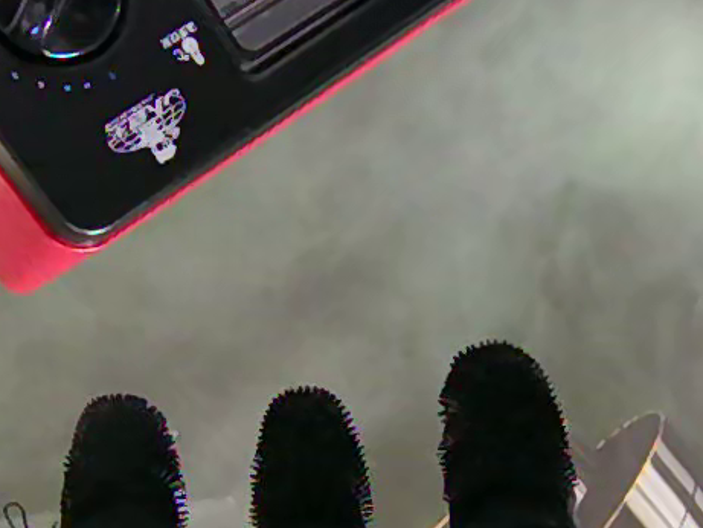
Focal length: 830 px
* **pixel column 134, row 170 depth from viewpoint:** 0.23 m
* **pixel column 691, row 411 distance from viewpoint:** 0.93 m
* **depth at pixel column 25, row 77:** 0.22 m
